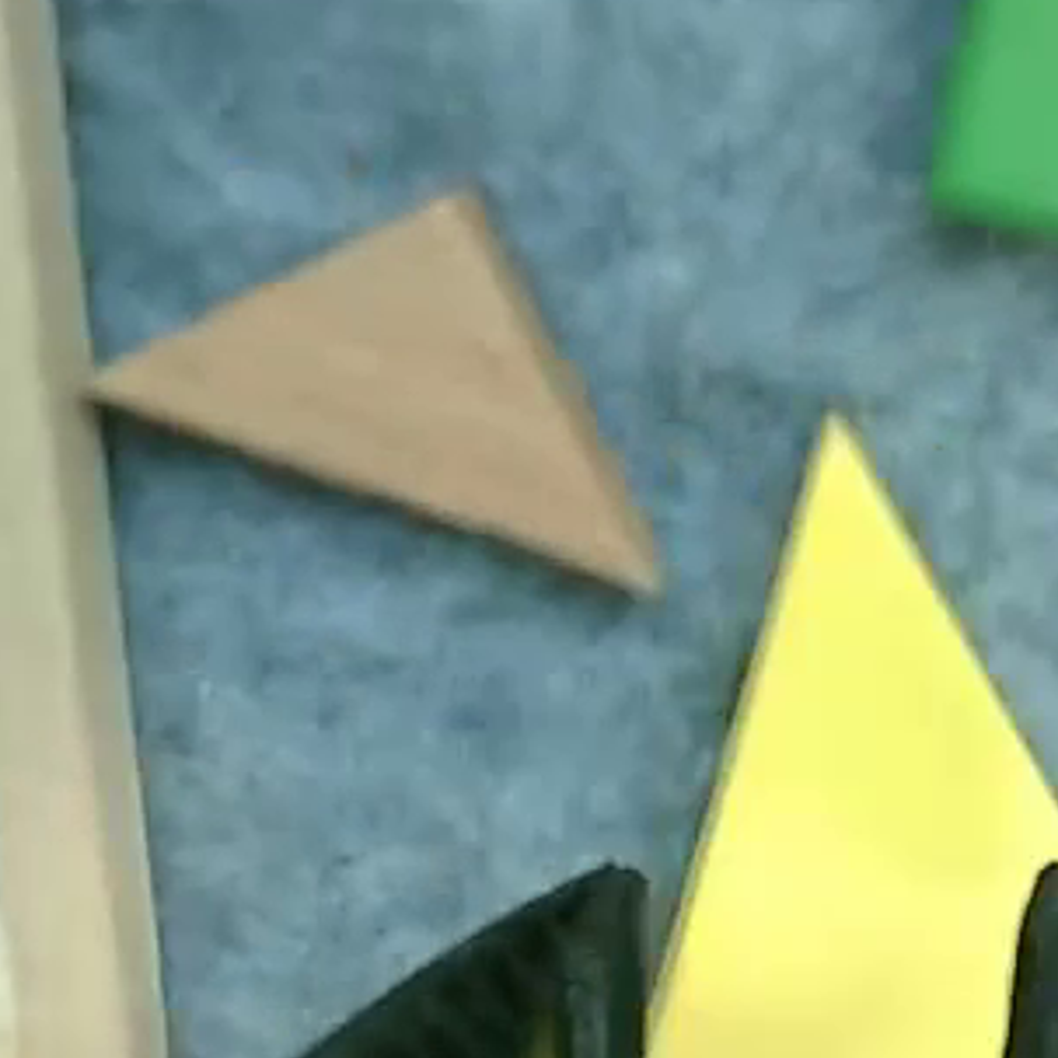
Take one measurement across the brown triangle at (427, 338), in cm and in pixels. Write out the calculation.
Actual size ≈ 2.5 cm
Edges: (372, 495), (478, 196)
Size in the image = √((478 - 372)² + (495 - 196)²) = 317 px
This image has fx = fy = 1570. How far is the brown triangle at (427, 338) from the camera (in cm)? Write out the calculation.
Depth = focal length × actual size / size in the image = 1570 × 2.5 / 317 = 12.4 cm
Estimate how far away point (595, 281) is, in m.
0.13
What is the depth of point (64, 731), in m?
0.13
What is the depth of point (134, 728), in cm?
14.0
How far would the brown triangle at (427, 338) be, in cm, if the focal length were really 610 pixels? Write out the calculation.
Depth = focal length × actual size / size in the image = 610 × 2.5 / 317 = 4.8 cm
